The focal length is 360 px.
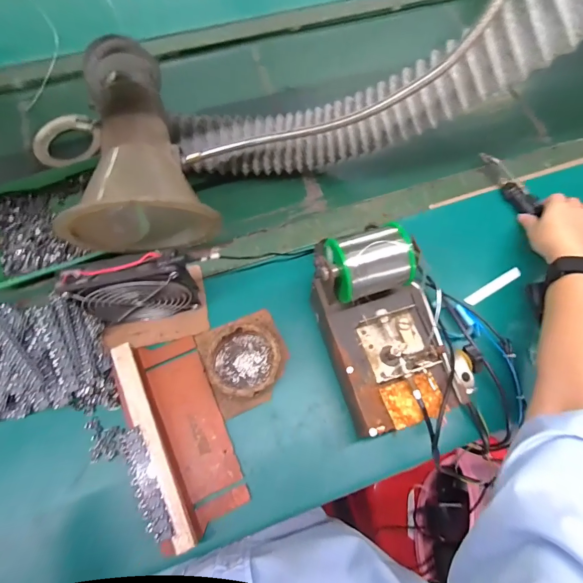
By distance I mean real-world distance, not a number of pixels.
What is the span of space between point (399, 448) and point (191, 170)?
47.0 cm

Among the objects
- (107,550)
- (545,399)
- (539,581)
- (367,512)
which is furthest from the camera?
(367,512)

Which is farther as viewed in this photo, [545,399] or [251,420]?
[251,420]

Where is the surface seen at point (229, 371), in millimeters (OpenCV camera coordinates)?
(-76, 98, 436)

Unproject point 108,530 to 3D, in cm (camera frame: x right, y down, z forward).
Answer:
(-22.3, 29.1, 43.5)

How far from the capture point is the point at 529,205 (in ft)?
1.679

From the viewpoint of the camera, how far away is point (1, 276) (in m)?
0.476

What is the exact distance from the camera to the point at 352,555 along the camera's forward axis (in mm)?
291

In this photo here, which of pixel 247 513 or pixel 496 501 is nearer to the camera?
pixel 496 501

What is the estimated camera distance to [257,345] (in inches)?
17.65

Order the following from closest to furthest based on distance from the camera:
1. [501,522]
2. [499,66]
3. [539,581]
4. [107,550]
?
[539,581], [501,522], [499,66], [107,550]

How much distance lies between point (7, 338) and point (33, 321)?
0.031m

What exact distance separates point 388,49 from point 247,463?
0.731 meters

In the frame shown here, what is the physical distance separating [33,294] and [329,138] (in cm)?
43.0

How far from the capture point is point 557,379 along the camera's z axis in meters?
0.336

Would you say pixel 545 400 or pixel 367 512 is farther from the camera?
pixel 367 512

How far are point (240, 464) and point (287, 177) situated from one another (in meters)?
0.406

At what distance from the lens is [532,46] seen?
0.357m

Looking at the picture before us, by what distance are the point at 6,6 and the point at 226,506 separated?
1.060 m

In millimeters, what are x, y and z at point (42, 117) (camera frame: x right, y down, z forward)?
(-426, -298, 610)

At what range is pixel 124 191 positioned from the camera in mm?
404

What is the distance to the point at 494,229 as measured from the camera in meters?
0.525

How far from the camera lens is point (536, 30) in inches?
13.60
